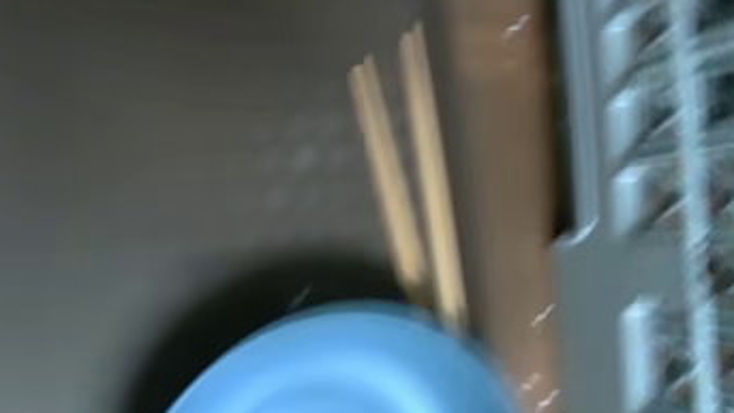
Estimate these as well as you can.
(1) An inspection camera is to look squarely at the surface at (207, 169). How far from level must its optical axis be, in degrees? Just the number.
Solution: 89
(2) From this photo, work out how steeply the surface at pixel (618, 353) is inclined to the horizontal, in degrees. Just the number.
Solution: 86
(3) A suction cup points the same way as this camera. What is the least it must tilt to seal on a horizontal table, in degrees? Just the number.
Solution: 24
